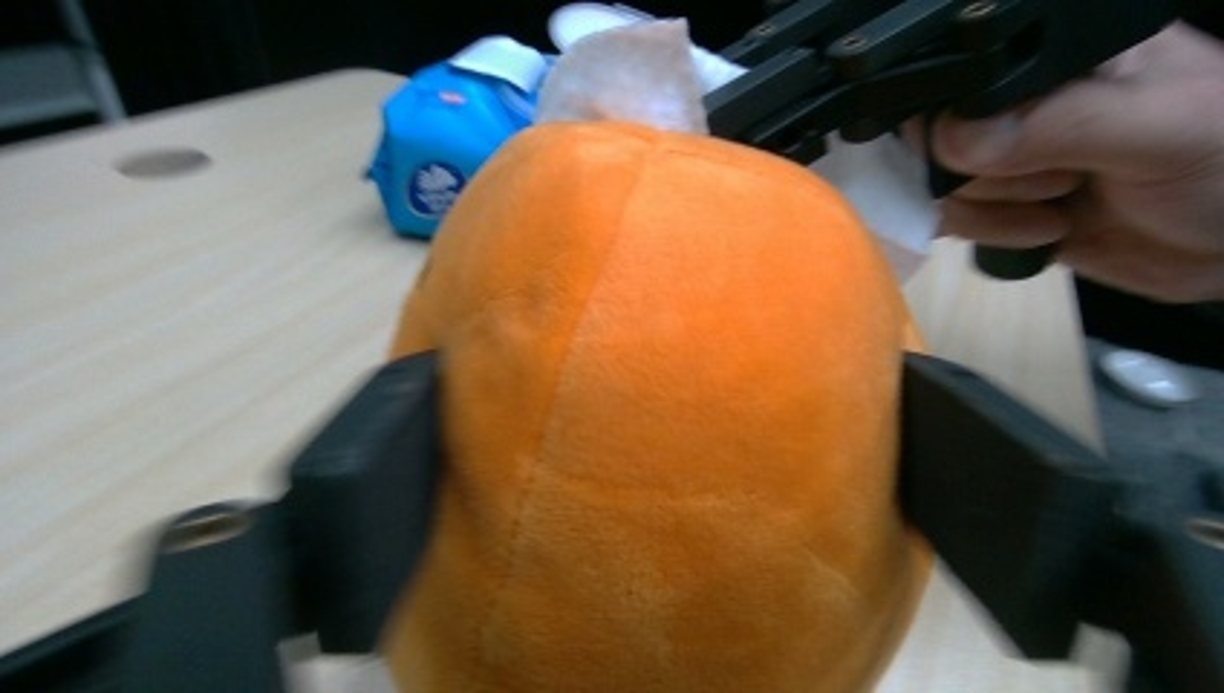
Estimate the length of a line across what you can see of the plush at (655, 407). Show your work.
Physical size: about 6.2 cm
Endpoints: (443, 407), (899, 407)
Apparent size = 899 - 443 = 456 px
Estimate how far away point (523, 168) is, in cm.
8.4
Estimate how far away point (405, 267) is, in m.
0.308
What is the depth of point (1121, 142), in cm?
13.9
